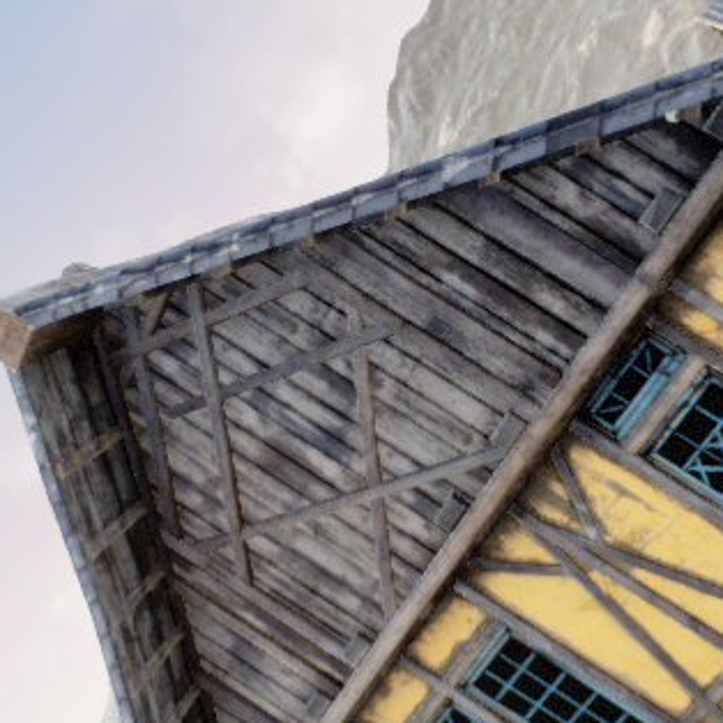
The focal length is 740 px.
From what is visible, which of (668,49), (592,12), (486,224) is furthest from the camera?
(592,12)

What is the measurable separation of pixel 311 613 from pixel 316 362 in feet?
6.04

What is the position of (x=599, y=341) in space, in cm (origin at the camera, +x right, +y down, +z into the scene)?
(132, -12, 395)

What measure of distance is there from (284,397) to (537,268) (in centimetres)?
180

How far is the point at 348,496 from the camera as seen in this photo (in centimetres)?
482

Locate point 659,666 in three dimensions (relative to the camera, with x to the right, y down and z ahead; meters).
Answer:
(1.99, 2.01, 4.83)

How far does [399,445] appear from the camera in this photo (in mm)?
4618

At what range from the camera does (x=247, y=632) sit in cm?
544

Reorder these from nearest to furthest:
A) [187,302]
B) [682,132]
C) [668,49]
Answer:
[682,132]
[187,302]
[668,49]

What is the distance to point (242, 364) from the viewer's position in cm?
478

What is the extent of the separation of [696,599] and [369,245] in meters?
3.05

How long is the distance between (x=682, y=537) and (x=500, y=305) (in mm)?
1908

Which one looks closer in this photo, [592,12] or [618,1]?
[618,1]

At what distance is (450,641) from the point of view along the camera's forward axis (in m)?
5.29

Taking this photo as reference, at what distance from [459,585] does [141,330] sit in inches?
106

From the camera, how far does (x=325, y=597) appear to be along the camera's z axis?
5174 mm

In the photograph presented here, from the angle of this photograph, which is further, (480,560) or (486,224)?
(480,560)

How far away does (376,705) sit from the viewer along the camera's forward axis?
568 cm

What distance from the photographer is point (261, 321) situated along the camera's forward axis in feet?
15.2

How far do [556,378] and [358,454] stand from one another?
1.37 metres

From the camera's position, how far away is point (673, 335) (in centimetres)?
407

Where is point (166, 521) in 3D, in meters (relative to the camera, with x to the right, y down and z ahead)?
(-1.30, 1.07, 5.34)

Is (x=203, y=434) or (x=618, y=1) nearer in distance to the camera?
(x=203, y=434)
